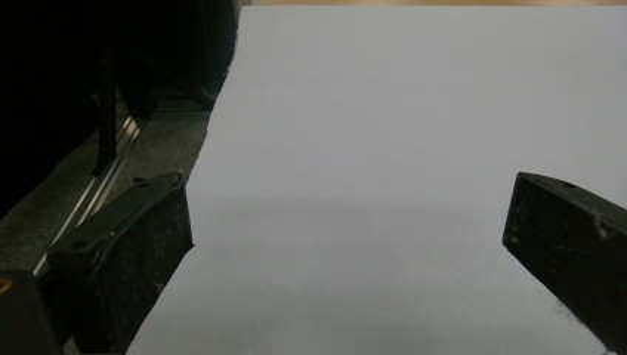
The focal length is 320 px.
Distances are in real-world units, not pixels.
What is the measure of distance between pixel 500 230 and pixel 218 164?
0.495ft

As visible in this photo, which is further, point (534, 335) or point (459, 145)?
point (459, 145)

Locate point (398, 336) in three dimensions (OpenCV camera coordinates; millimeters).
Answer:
(32, 60, 121)

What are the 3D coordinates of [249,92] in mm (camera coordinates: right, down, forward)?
(-47, -62, 233)

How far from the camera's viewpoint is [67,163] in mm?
1139

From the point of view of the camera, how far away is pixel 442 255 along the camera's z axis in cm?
14.5

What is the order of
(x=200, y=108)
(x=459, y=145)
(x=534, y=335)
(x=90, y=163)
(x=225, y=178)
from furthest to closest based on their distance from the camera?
(x=200, y=108)
(x=90, y=163)
(x=459, y=145)
(x=225, y=178)
(x=534, y=335)

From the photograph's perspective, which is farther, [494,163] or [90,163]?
[90,163]

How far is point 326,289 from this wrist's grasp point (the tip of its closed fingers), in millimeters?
50

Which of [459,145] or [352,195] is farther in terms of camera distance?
[459,145]

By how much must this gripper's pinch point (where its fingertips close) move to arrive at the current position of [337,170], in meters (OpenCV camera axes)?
(0.004, -0.006, 0.069)

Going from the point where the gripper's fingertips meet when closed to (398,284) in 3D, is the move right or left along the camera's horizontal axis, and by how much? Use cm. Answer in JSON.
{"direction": "right", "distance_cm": 2.6}

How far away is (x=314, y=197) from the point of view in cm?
16.7

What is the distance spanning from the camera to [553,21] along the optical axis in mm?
338

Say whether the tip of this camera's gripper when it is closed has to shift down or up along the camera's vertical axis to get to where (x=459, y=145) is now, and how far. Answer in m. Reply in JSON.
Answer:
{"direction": "up", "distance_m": 0.022}

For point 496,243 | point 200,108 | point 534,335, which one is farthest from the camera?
point 200,108

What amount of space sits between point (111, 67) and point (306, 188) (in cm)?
110.6

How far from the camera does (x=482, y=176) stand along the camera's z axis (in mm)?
179

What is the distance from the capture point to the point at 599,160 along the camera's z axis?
19.0 centimetres

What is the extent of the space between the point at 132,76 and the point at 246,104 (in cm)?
119.8

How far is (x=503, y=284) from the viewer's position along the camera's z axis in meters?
0.14

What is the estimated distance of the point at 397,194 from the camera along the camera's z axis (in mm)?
170

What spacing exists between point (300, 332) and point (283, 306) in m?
0.01

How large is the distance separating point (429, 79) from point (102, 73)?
3.559 feet

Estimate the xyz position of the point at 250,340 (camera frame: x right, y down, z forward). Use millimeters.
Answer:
(-24, 61, 120)

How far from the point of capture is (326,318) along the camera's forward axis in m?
0.12

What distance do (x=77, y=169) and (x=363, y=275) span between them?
1318mm
